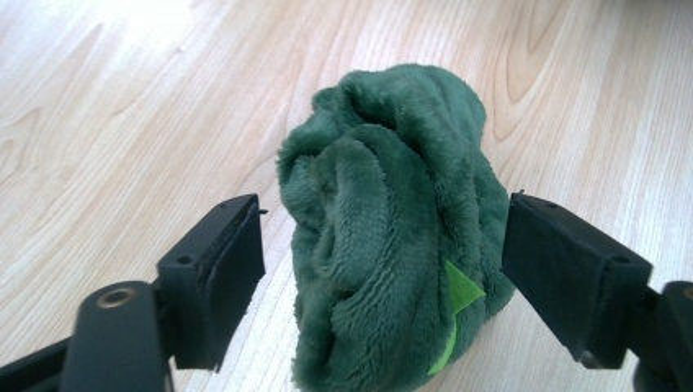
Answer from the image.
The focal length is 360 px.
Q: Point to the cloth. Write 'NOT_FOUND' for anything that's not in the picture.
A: (x=393, y=237)
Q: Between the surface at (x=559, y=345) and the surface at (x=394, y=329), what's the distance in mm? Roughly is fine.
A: 123 millimetres
